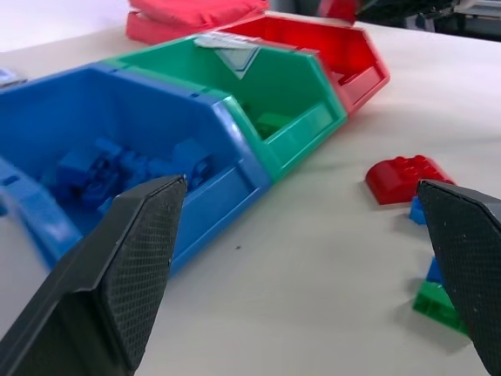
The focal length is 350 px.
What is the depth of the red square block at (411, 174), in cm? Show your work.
True size ~ 5.4 cm
Endpoints: (372, 191), (436, 164)
Size in pixels = sqrt((436 - 372)**2 + (191 - 164)**2) = 69 px
Depth = focal length * true size / size in pixels = 350 * 5.4 / 69 = 27.4 cm
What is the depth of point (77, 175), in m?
0.251
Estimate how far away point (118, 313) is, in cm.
6.1
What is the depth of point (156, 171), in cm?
25.8
